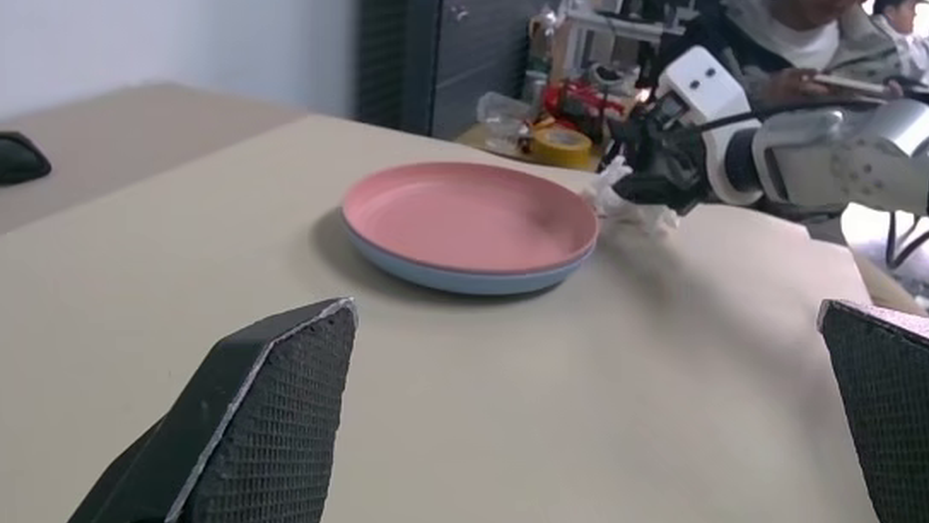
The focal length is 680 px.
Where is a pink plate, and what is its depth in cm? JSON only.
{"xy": [475, 217], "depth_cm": 56.1}
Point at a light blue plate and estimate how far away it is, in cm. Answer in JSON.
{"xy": [432, 277], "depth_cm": 44.0}
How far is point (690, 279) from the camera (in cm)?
52.8
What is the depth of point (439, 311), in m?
0.433
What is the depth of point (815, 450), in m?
0.364
